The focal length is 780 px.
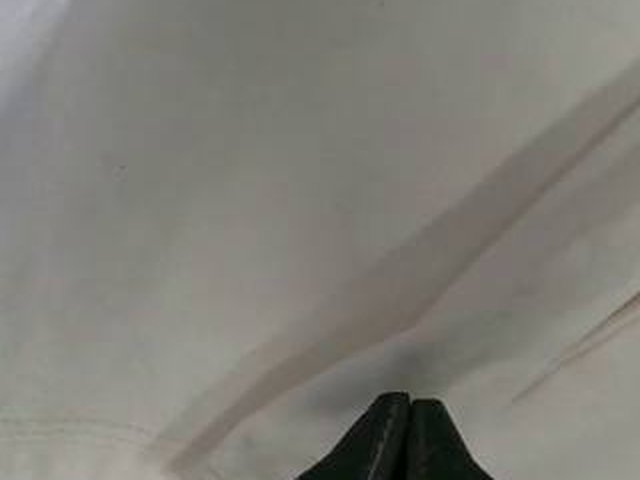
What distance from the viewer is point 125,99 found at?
14.0 centimetres

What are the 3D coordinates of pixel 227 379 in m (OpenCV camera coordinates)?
(-0.020, 0.030, 0.173)

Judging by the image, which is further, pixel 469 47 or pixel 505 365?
pixel 505 365

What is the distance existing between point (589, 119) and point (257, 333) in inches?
3.09

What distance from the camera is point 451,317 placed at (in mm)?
158

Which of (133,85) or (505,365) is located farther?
(505,365)

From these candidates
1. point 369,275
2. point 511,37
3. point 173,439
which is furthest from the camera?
point 173,439

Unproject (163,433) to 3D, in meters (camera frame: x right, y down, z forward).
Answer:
(-0.035, 0.044, 0.182)

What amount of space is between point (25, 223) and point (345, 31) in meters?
0.069

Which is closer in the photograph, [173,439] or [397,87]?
[397,87]

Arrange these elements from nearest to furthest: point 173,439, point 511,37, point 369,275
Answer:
point 511,37 → point 369,275 → point 173,439

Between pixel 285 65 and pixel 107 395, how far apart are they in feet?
0.283

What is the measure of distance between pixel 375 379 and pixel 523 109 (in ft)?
0.217

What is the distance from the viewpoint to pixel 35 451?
185 millimetres

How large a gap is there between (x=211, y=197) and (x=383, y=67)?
4.0cm

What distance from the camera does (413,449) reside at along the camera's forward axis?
111mm

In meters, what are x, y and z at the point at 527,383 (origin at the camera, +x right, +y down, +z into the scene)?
(0.046, 0.032, 0.167)

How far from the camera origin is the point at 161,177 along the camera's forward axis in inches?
5.78

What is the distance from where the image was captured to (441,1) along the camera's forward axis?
0.416 feet

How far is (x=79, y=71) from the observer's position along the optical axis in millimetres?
137

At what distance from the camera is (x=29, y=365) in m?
0.172

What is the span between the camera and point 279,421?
17.6cm

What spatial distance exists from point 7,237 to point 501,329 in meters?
0.096
